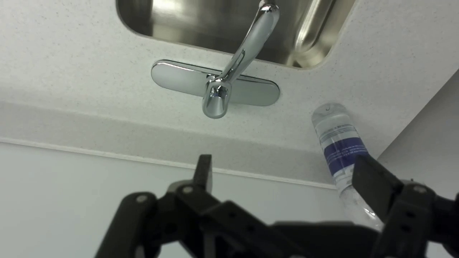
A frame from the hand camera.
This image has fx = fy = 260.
Operator: Estimate the purple label at 341,151's real width, not how big it looks in the image. Use a full sentence.
Robot: The width across the purple label at 341,151 works out to 5.0 cm.
Operator: What is the true length of the purple label at 341,151, not its size in pixels? Use a full sentence.
Robot: The object referred to as the purple label at 341,151 is roughly 7.1 cm long.
Operator: Estimate the real-world distance between the tap at 216,99 and the purple label at 341,151. Use a full sentence.
Robot: The segment joining the tap at 216,99 and the purple label at 341,151 has a length of 24.9 cm.
